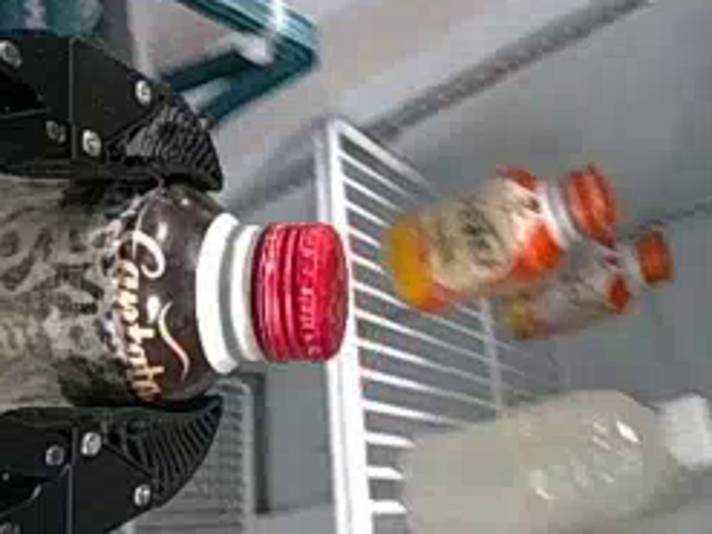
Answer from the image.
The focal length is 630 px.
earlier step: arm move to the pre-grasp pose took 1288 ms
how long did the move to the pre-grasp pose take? 1288 ms
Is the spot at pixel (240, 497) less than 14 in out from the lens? no
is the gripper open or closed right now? closed around a bottle
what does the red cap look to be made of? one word Plastic
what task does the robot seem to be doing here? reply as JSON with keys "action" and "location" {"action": "moving a bottle", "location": "refrigerator"}
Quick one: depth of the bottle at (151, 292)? roughly 6.2 in
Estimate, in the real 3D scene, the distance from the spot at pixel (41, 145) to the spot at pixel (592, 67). roughly 13.3 in
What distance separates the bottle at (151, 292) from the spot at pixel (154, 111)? roughly 1.8 in
